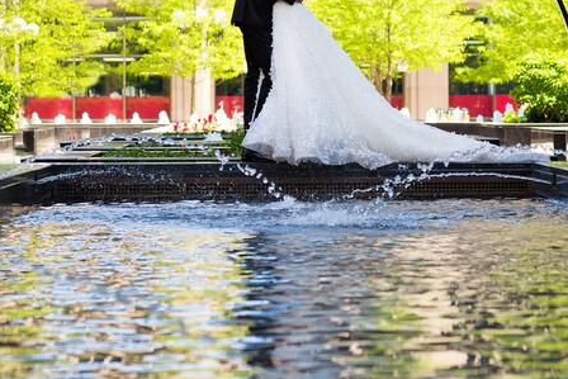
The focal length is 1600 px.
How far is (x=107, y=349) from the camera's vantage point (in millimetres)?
6063

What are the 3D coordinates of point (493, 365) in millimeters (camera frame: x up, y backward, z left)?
(-614, -5577, -732)

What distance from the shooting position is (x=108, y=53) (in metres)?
61.4

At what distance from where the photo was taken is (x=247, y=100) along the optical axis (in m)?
16.9

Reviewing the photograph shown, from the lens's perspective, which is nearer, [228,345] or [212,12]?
[228,345]

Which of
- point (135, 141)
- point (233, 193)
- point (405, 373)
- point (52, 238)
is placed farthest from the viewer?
point (135, 141)

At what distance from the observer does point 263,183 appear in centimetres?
1546

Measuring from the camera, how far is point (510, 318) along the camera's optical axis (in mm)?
6695

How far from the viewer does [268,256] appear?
9.19 metres

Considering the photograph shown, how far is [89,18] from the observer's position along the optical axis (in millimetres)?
51784

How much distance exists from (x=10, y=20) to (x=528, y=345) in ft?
134

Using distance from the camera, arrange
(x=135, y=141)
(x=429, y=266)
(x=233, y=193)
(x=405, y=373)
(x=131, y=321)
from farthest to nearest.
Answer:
1. (x=135, y=141)
2. (x=233, y=193)
3. (x=429, y=266)
4. (x=131, y=321)
5. (x=405, y=373)

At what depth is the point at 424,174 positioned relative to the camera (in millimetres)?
15642

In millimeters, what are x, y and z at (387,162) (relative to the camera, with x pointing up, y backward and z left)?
(269, -16150, -1047)

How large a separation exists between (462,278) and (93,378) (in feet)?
10.2

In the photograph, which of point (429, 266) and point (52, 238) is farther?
point (52, 238)

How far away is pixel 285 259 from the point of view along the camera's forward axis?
9.05 meters

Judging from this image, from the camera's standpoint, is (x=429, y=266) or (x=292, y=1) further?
(x=292, y=1)

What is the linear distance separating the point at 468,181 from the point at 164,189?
3.04m

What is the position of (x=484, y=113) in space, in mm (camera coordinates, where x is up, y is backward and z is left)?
(3008, -62958, -7965)

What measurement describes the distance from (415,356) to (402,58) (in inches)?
1718

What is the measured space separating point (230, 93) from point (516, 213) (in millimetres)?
50558

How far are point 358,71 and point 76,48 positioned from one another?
111 ft
